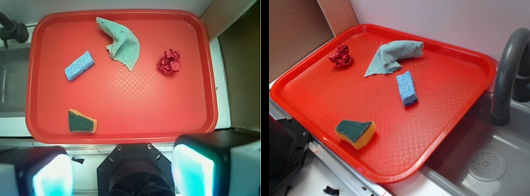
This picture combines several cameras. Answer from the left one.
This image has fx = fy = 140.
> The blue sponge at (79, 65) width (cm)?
about 2.8 cm
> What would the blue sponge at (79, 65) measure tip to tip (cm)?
about 6.5 cm
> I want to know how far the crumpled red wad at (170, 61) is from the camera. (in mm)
about 268 mm
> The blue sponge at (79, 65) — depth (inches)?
about 10.8 in
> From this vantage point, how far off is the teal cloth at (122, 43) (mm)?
about 276 mm
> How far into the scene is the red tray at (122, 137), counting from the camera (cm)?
about 26.9 cm
